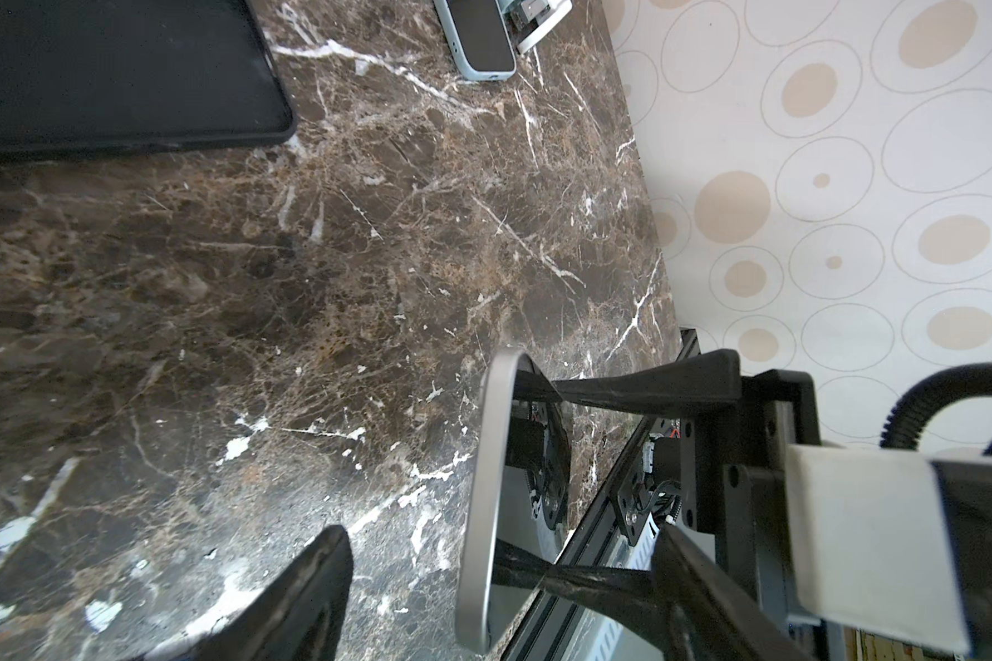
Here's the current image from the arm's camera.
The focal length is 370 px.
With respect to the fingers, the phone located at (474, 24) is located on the left.
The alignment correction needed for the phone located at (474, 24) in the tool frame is 2 centimeters to the left and 16 centimeters up.
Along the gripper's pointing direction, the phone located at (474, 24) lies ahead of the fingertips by 32 centimeters.
